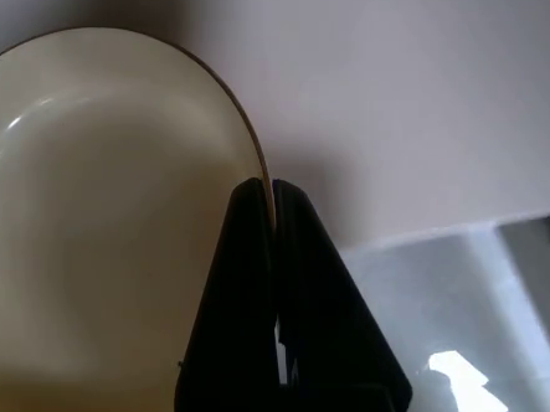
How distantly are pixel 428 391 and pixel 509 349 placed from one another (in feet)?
0.362

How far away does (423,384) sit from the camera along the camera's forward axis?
53.5 centimetres

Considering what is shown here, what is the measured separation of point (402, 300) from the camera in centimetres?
52.6

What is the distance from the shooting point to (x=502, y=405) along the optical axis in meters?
0.540

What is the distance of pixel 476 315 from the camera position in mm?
522

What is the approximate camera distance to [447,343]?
0.530 meters

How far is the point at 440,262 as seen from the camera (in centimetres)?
52.1

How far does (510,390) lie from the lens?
53.2 centimetres

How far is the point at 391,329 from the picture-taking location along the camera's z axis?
53.3 cm

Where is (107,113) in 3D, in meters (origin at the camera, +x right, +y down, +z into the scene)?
(-0.085, -0.047, 0.197)

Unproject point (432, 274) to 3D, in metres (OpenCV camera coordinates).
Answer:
(0.193, 0.085, 0.522)

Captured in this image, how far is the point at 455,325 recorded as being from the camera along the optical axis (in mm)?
525

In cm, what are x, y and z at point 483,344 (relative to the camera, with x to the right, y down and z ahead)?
(25.6, 17.1, 52.5)
